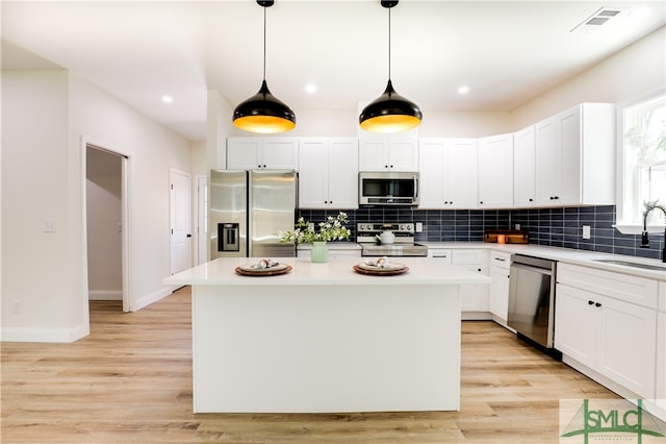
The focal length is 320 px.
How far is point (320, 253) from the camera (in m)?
2.410
